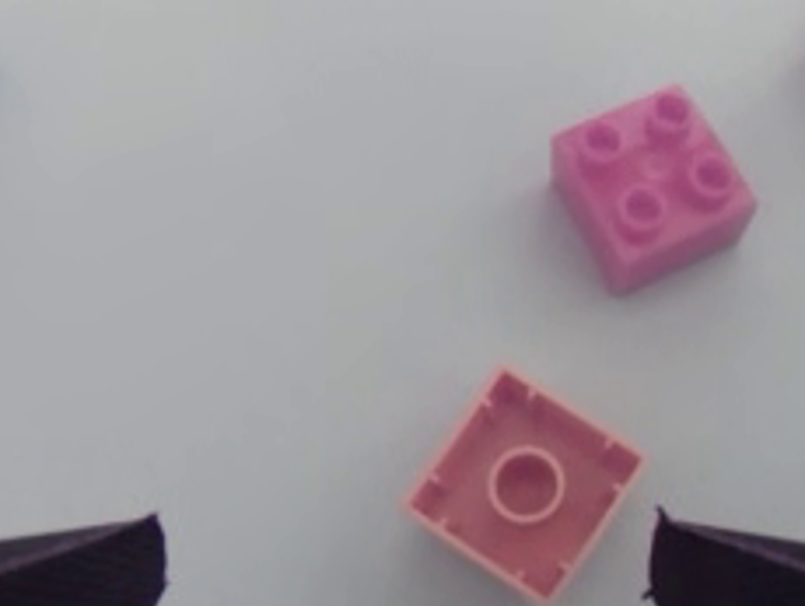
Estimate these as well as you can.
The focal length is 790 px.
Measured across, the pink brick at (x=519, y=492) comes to 31 mm.
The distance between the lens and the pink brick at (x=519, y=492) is 135 mm.
